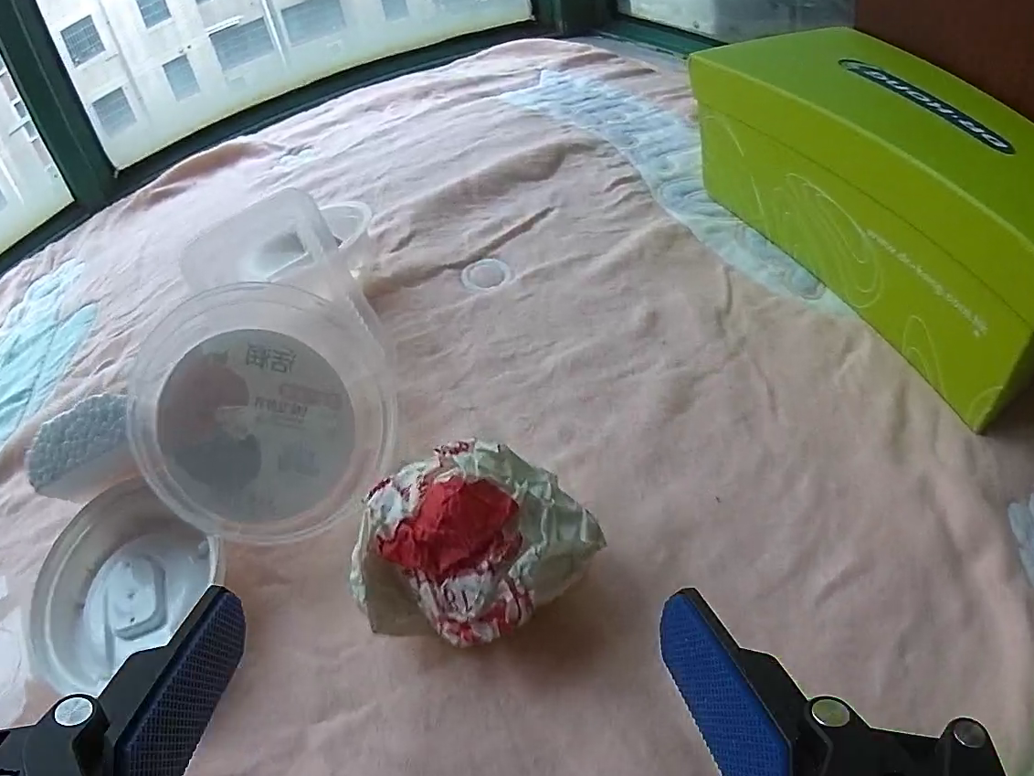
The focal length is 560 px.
Q1. depth check: the lime green tissue box at (805, 119) vs the red-and-white paper wrapper at (475, 536), which is farther
A1. Looks like the lime green tissue box.

Q2. Planning a pinch grasp: is the red-and-white paper wrapper at (475, 536) narrower than the 10 cm finger gap?
A2. Yep.

Q3. distance the red-and-white paper wrapper at (475, 536) and the lime green tissue box at (805, 119)
A rough figure will do.
A3. Somewhere around 22 cm.

